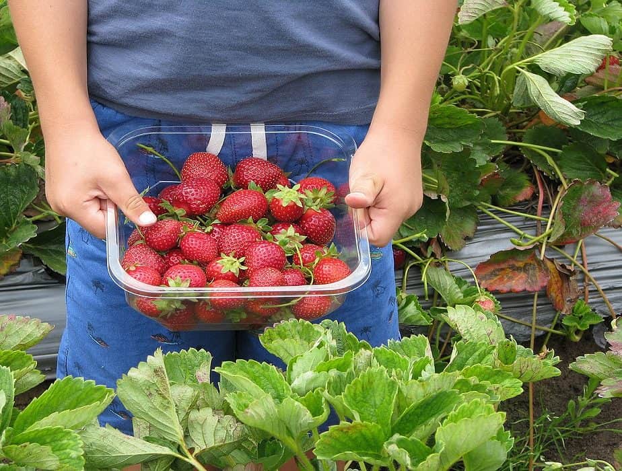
Prompt: Is it the clear plastic container or the spot at (419, 369) that's closer to the camera?
Response: the spot at (419, 369)

Prompt: Quick one: depth of the pile of strawberries?
Response: approx. 81.9 cm

Prompt: How far off is the red strawberry near (242, 206) from whoever took this picture?
Response: approx. 84.3 cm

Prompt: In three-dimensional space, how far apart are the pile of strawberries near (236, 243) and the clear plastic container near (237, 147)?
Response: approx. 10.0 cm

Prompt: What's the z-distance of the spot at (297, 3) from the camera?
Response: approx. 83.6 cm

